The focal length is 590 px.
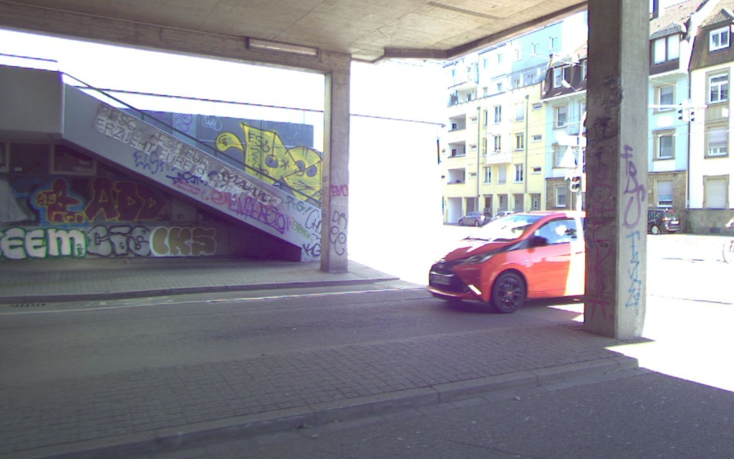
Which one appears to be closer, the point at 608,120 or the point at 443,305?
the point at 608,120

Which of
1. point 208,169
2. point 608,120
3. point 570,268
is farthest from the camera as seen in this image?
point 208,169

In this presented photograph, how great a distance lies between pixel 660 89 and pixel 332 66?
36.9m

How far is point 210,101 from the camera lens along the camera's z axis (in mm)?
15901

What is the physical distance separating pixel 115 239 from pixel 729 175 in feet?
122

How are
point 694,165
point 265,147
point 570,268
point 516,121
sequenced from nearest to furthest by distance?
1. point 570,268
2. point 265,147
3. point 694,165
4. point 516,121

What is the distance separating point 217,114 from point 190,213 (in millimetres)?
2616

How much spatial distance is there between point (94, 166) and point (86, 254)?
205 cm

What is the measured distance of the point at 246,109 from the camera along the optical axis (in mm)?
16329

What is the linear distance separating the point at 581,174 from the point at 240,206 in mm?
9586

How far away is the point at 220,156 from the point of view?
16118 millimetres

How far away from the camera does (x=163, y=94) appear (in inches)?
605

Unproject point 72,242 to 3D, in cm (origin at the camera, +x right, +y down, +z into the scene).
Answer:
(-698, 27, 1469)

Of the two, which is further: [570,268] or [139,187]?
[139,187]

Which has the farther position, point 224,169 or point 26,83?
point 224,169

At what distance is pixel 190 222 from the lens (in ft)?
51.9

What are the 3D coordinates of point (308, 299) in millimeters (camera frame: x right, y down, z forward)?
(-936, 1092, 9844)

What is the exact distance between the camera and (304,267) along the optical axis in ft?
45.6

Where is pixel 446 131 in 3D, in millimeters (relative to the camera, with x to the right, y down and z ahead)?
(7829, -9296, 57446)

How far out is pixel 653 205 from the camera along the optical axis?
139 ft

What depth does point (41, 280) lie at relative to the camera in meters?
11.4

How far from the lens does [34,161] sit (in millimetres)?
14284

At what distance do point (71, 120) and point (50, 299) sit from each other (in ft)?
14.3
